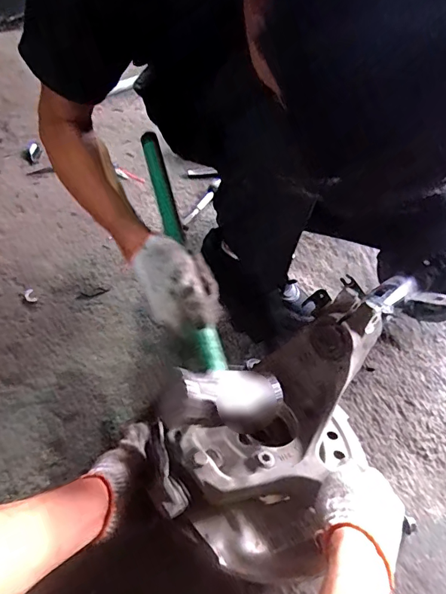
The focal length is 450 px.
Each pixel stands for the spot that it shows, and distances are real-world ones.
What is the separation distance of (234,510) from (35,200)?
764 millimetres

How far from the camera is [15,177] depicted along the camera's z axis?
1003mm

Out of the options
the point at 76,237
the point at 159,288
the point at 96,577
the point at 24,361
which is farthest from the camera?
the point at 76,237

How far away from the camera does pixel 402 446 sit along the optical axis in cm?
66.6

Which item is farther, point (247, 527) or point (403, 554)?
point (403, 554)

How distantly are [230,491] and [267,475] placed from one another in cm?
4.7

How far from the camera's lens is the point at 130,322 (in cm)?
77.3

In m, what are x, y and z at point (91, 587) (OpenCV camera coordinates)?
(-0.149, 0.331, 0.510)

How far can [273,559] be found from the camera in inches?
18.63

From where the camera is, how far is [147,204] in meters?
1.01

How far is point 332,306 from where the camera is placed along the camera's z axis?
557 mm

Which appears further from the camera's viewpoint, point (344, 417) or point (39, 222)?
point (39, 222)

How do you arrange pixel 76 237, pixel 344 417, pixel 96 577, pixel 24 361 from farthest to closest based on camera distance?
pixel 76 237 → pixel 24 361 → pixel 344 417 → pixel 96 577

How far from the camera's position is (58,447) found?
642 mm

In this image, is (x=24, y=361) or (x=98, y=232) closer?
(x=24, y=361)

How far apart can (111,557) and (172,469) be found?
143 millimetres

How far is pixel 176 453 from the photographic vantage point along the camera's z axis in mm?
494

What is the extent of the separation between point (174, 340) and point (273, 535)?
1.083 ft

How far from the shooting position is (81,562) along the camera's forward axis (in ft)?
1.69

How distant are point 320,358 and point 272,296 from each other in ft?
0.67

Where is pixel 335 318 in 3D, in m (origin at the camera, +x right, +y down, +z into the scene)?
(0.137, 0.026, 0.544)

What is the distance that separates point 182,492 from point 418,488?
0.36 metres

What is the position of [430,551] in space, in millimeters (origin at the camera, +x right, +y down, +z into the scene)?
(265, 324, 570)
